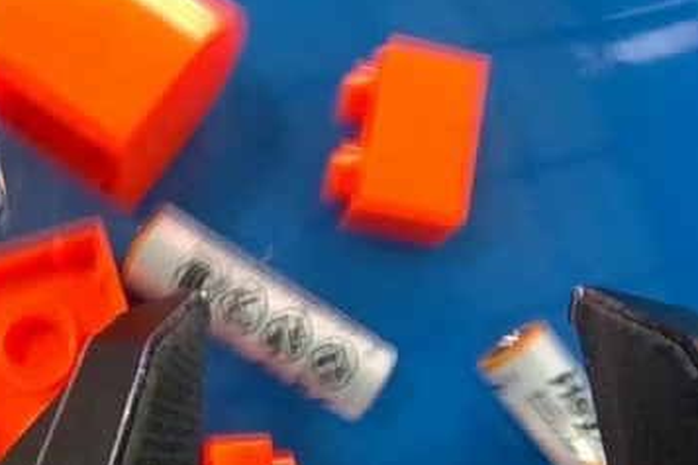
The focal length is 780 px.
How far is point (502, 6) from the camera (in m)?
0.162
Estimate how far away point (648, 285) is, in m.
0.151
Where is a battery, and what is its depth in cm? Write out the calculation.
Location: (263, 316)
Endpoints: (137, 238), (378, 389)
Apparent span = √((378 - 137)² + (389 - 238)²) = 284 px
Real span ≈ 5.0 cm
Distance from the camera = focal length · real span / apparent span = 780 · 5.0 / 284 = 13.7 cm
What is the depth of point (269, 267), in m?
0.144
